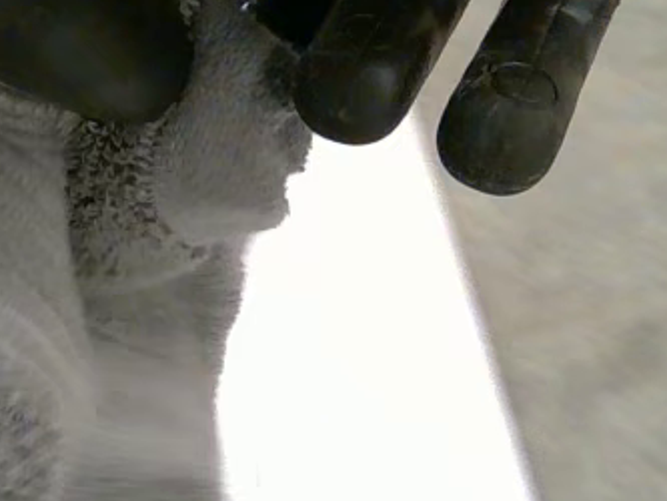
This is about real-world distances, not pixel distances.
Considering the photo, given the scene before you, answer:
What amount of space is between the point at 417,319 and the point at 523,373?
0.453 feet

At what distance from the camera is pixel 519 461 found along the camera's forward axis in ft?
2.026

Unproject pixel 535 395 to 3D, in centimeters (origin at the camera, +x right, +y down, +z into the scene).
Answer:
(15.1, 10.9, 62.6)

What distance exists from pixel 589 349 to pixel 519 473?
105 mm

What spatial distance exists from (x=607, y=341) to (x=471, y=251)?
0.407 ft

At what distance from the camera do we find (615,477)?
0.592 metres

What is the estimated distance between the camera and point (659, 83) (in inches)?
24.30

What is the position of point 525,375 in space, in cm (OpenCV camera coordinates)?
(14.6, 9.5, 63.2)

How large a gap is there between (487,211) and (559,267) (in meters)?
0.073

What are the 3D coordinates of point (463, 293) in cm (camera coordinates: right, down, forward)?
(10.1, 3.3, 64.0)

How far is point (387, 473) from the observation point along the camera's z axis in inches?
17.34

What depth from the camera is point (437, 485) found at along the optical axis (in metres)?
0.480

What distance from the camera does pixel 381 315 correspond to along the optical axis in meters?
0.498

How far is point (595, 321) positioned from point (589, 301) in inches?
0.60

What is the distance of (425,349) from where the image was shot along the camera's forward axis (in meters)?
0.536

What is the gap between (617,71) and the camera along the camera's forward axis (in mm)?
633

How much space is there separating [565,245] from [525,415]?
0.439 feet

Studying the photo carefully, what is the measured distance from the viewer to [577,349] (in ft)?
2.024
